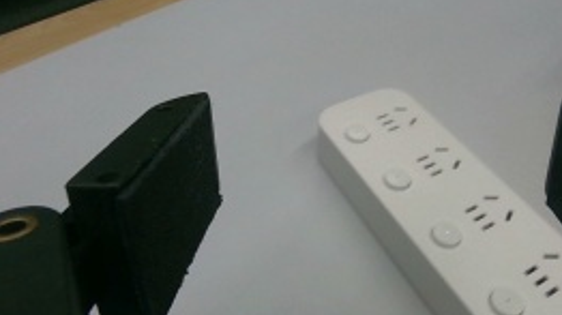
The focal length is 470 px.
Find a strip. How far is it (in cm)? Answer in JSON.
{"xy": [475, 230], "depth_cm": 23.2}
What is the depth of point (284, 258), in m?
0.25
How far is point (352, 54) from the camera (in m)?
0.40
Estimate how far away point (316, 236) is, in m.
0.26
